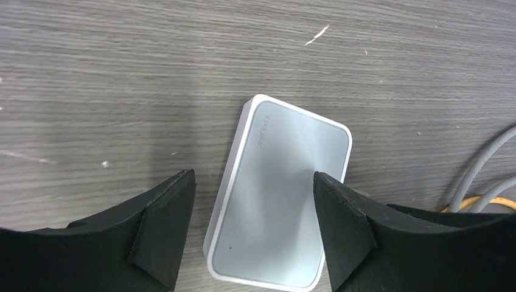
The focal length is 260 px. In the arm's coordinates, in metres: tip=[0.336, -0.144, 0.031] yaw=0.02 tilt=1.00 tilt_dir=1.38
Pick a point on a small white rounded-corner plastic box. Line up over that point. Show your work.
Small white rounded-corner plastic box: pixel (264, 250)
Going straight down, the gripper lands at: (253, 179)
Error right in the image ~ 0.005 m
Error up in the image ~ -0.040 m
Image right, in the arm's axes = (cos(yaw), sin(yaw)) = (cos(0.02), sin(0.02)) = (1.000, 0.020)
Image up, in the arm's axes = (-sin(yaw), cos(yaw)) = (-0.020, 1.000)
Move = error right * image right + error up * image up = 0.005 * (1.000, 0.020) + (-0.040) * (-0.020, 1.000) = (0.006, -0.040) m
Goal = tip + move = (0.336, -0.144) + (0.006, -0.040) = (0.342, -0.184) m
Length of the move = sqrt(0.006**2 + (-0.040)**2) = 0.040 m
Lined up already (within 0.02 m)? 0.040 >= 0.02, so no
